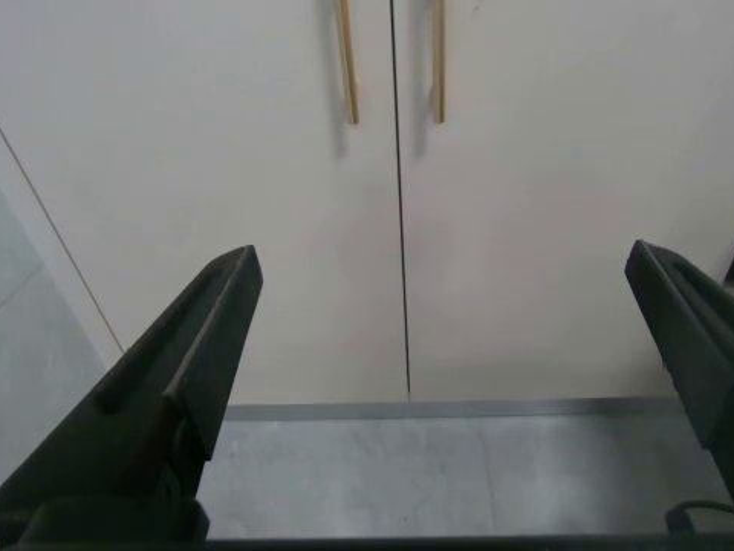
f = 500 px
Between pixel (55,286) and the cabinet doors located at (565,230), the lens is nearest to the cabinet doors located at (565,230).
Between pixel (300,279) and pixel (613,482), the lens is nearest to pixel (300,279).
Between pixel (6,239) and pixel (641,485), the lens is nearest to pixel (6,239).
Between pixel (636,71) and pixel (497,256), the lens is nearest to pixel (636,71).
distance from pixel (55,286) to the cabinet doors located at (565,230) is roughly 0.632 m
